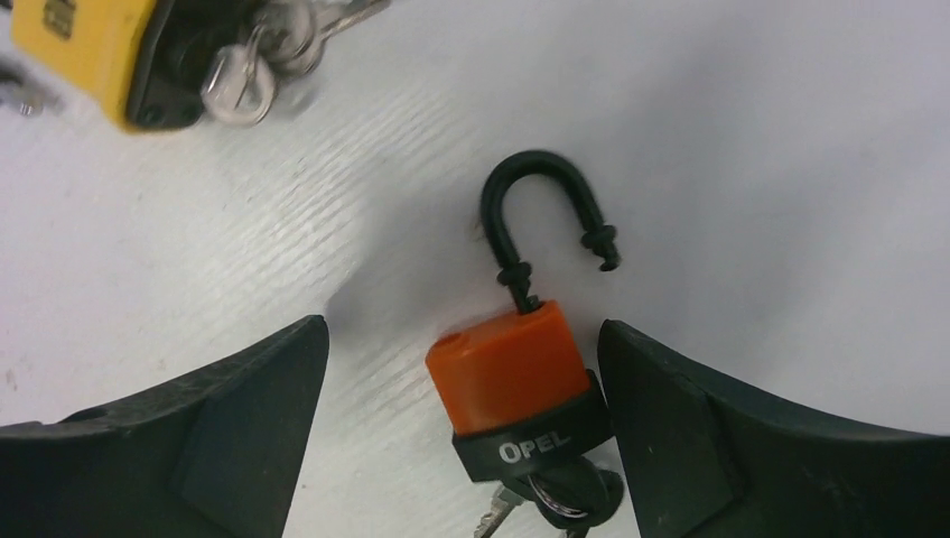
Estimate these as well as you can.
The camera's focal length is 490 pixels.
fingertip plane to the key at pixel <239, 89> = 30 mm.
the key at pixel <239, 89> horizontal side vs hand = Left.
